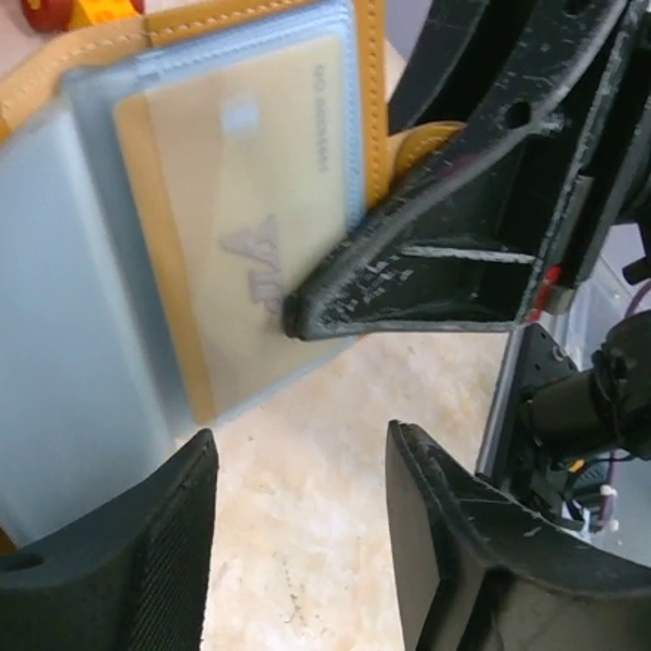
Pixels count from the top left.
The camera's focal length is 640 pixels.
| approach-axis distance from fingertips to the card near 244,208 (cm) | 4 |
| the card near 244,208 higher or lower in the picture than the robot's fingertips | higher |
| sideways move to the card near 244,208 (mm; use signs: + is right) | -15 |
